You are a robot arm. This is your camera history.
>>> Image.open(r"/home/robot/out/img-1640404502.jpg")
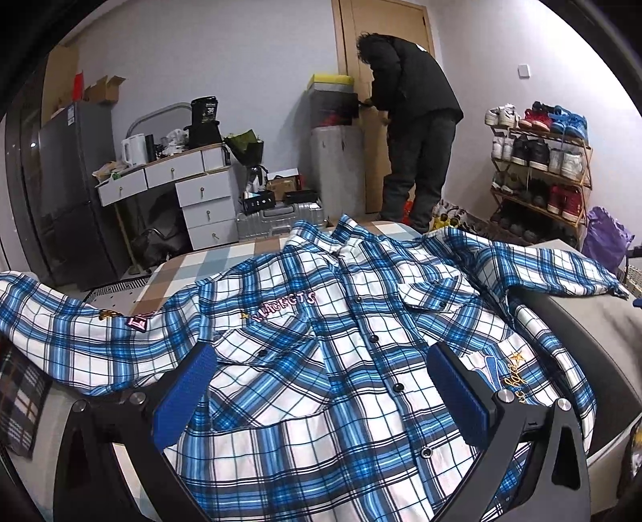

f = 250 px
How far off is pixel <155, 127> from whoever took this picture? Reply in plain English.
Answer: 124.6 centimeters, roughly.
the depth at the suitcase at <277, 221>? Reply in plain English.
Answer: Somewhere near 121.0 centimeters.
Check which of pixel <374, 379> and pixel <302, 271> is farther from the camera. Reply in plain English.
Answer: Pixel <302, 271> is deeper.
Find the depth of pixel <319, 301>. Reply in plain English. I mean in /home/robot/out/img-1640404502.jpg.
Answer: 35.6 centimeters from the camera.
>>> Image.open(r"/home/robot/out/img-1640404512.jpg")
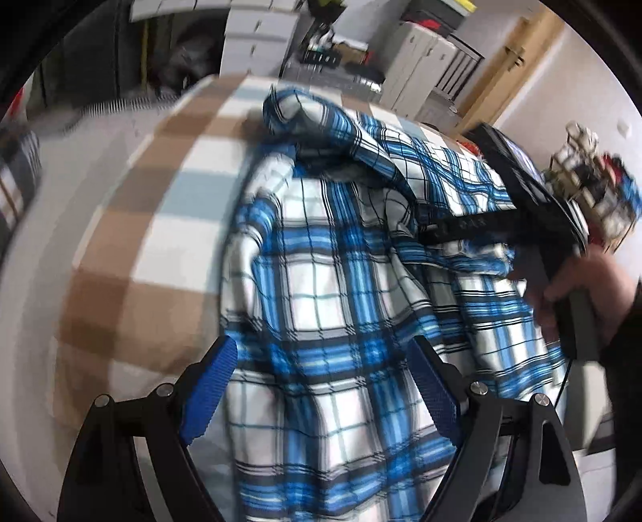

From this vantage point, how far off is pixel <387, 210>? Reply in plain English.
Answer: 25.1 centimeters, roughly.
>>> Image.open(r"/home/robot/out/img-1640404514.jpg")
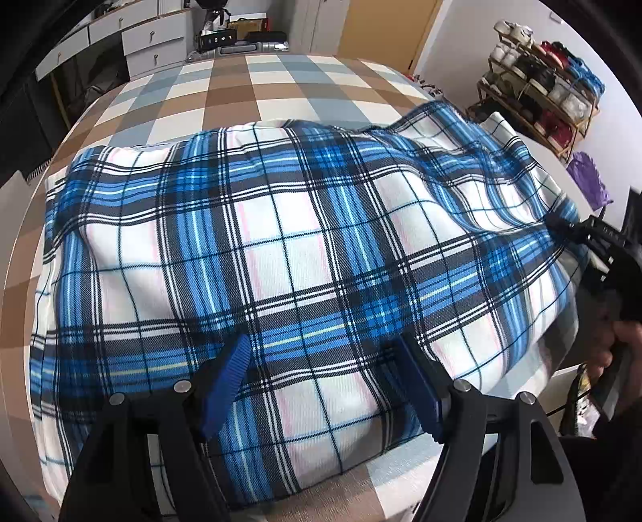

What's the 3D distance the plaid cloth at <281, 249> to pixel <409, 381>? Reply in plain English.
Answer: Looks like 8.1 centimeters.
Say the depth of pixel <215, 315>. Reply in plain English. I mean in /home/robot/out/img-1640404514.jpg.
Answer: I'd say 10.3 centimeters.
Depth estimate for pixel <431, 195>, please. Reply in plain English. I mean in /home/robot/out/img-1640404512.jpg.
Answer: It's roughly 26.7 centimeters from the lens.
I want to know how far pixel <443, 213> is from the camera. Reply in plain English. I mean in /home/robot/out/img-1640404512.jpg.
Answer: It's about 27.1 centimeters away.
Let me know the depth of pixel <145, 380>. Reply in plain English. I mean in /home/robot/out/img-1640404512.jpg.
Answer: Roughly 14.7 centimeters from the viewpoint.
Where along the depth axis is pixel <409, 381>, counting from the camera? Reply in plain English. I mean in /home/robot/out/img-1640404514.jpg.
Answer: Approximately 8.8 centimeters.
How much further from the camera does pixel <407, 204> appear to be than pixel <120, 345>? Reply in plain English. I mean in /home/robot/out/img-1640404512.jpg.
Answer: Pixel <407, 204> is 10.0 centimeters farther back.
